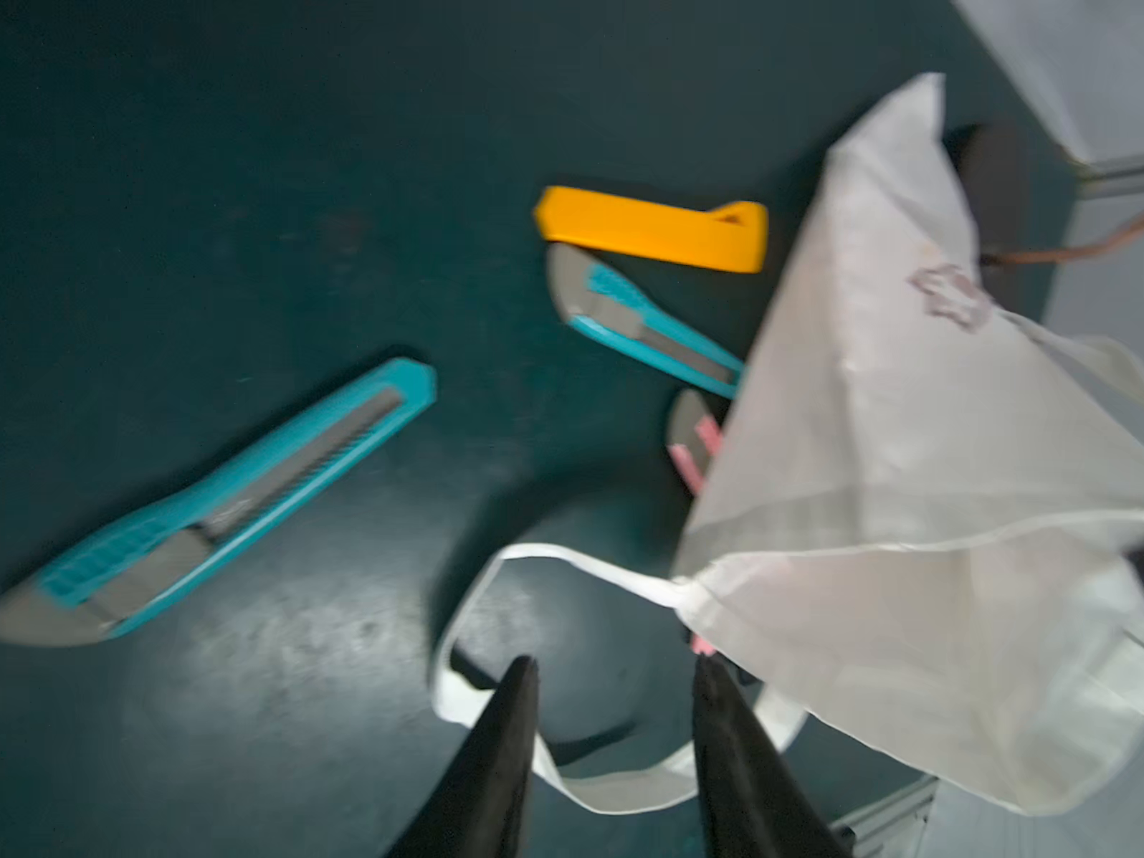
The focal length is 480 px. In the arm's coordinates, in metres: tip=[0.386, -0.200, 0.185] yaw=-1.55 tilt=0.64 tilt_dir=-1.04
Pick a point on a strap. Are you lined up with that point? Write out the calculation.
Strap: pixel (623, 793)
Spot straight below the gripper: (433, 477)
Offset right in the image ≈ 0.096 m
Offset up in the image ≈ -0.203 m
Image right, in the arm's axes = (cos(yaw), sin(yaw)) = (cos(-1.55), sin(-1.55)) = (0.021, -1.000)
Image up, in the arm's axes = (-sin(yaw), cos(yaw)) = (1.000, 0.021)
Move = offset right × image right + offset up × image up = 0.096 × (0.021, -1.000) + (-0.203) × (1.000, 0.021) = (-0.201, -0.100) m
Goal = tip + move = (0.386, -0.200) + (-0.201, -0.100) = (0.185, -0.300) m
Length of the move = √((-0.201)² + (-0.100)²) = 0.225 m
Lined up (within 0.02 m)? 0.225 ≥ 0.02, so no
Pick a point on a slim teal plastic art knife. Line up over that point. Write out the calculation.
Slim teal plastic art knife: pixel (160, 550)
Spot straight below the gripper: (433, 477)
Offset right in the image ≈ -0.100 m
Offset up in the image ≈ -0.011 m
Image right, in the arm's axes = (cos(yaw), sin(yaw)) = (cos(-1.55), sin(-1.55)) = (0.021, -1.000)
Image up, in the arm's axes = (-sin(yaw), cos(yaw)) = (1.000, 0.021)
Move = offset right × image right + offset up × image up = -0.100 × (0.021, -1.000) + (-0.011) × (1.000, 0.021) = (-0.013, 0.100) m
Goal = tip + move = (0.386, -0.200) + (-0.013, 0.100) = (0.373, -0.100) m
Length of the move = √((-0.013)² + 0.100²) = 0.101 m
Lined up before the move (within 0.02 m)? 0.101 ≥ 0.02, so no
